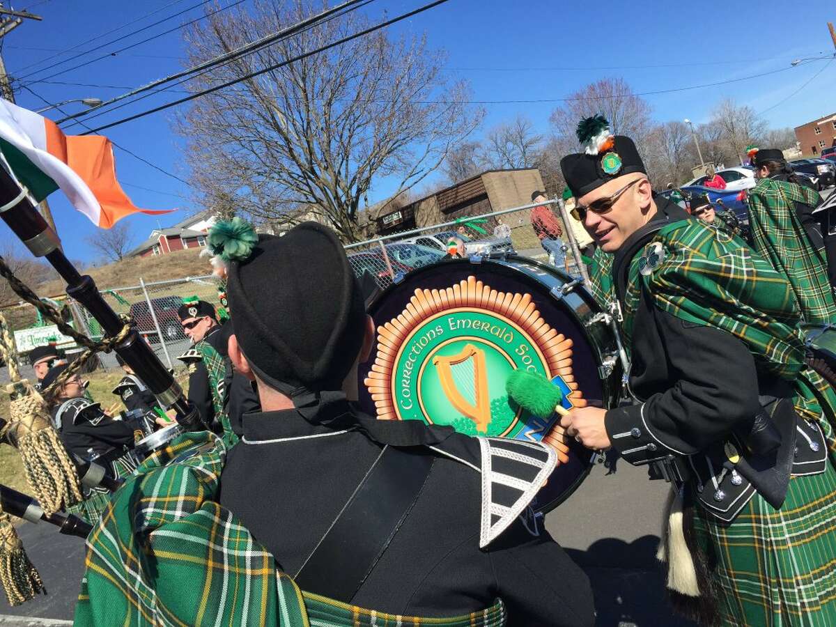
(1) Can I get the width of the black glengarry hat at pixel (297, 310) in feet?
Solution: 0.6 ft
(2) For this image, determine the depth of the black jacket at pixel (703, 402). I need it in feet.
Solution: 4.3 ft
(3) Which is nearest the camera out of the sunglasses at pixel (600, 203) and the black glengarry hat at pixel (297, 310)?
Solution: the black glengarry hat
